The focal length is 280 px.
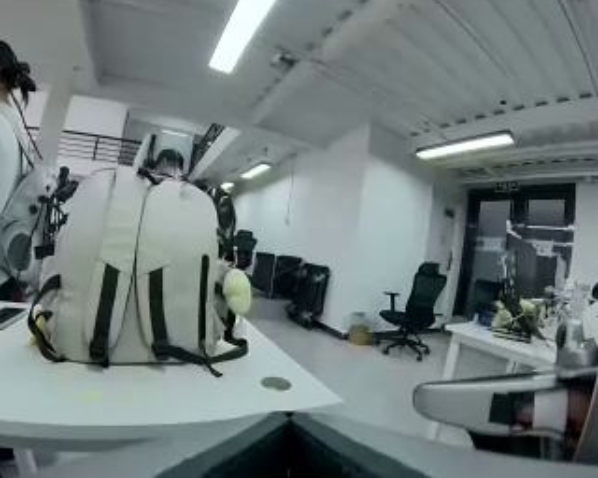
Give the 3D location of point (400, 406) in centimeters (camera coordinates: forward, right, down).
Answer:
(193.6, 82.8, 130.3)

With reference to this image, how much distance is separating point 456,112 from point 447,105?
0.670 ft

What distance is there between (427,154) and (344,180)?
44.32 inches

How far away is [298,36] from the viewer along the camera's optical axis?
2.266 m

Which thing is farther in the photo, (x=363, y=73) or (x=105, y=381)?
(x=363, y=73)

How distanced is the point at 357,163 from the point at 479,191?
281.1cm

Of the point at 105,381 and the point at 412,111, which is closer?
the point at 105,381

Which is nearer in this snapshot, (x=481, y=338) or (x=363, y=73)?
(x=481, y=338)

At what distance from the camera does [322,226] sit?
13.665 feet

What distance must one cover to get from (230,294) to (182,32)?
2766mm

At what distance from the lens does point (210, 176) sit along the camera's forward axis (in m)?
5.470

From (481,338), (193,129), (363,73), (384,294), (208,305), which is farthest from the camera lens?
(193,129)

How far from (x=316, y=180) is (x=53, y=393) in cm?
434.3

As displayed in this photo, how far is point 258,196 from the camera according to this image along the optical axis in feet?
18.623

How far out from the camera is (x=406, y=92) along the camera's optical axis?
115.08 inches

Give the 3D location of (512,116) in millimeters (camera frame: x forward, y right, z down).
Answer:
(2734, 2398, -1449)

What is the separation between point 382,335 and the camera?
11.740 feet

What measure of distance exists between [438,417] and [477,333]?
1.403 m

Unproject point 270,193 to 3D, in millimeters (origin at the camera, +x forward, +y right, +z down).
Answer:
(5512, -558, -900)

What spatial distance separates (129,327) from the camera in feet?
1.418

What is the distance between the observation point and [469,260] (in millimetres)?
4837

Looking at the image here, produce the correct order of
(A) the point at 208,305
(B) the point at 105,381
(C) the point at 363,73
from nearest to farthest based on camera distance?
(B) the point at 105,381 → (A) the point at 208,305 → (C) the point at 363,73

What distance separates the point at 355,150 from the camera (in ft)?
12.527
